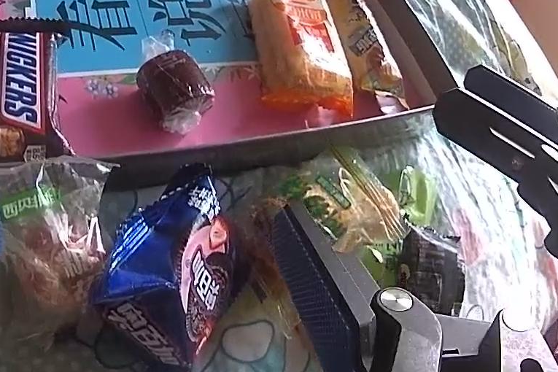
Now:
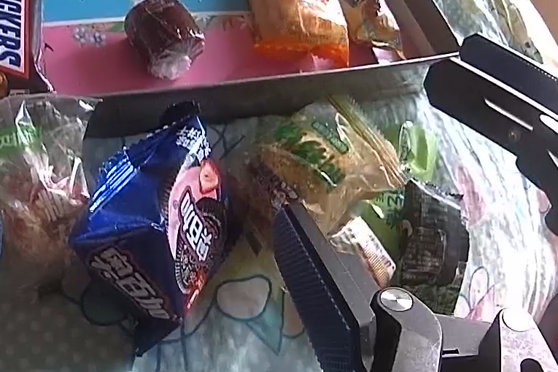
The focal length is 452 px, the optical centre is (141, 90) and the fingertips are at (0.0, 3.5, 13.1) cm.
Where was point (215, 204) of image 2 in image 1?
[223, 257]
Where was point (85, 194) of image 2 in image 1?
[101, 250]
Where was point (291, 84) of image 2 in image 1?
[297, 138]
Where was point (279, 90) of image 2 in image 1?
[285, 144]
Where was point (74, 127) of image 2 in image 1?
[92, 189]
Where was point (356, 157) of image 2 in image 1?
[357, 211]
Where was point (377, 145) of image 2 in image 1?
[377, 197]
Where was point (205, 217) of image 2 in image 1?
[214, 270]
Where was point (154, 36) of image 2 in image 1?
[166, 93]
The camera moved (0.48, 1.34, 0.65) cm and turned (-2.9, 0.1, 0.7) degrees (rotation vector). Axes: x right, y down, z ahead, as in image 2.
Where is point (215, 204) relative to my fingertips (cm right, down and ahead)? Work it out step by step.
Match in image 1: (223, 257)
Lens distortion: too large to triangulate
Depth by eye ≈ 15.4 cm
Right of the camera = (x − centre x) × depth / focal length = (215 − 141) × 15.4 / 452 = 2.5 cm
Down from the camera = (y − centre y) × depth / focal length = (204 − 90) × 15.4 / 452 = 3.9 cm
Offset = (right, down, depth) − fingertips = (2.5, 3.9, 15.4) − (0.0, 3.5, 13.1) = (2.5, 0.4, 2.3) cm
Between the fingers? no
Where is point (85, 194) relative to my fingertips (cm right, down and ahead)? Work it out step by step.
Match in image 1: (101, 250)
Lens distortion: too large to triangulate
Depth by eye ≈ 13.5 cm
Right of the camera = (x − centre x) × depth / focal length = (85 − 141) × 13.5 / 452 = -1.7 cm
Down from the camera = (y − centre y) × depth / focal length = (194 − 90) × 13.5 / 452 = 3.1 cm
Offset = (right, down, depth) − fingertips = (-1.7, 3.1, 13.5) − (0.0, 3.5, 13.1) = (-1.7, -0.4, 0.4) cm
Between the fingers? maybe
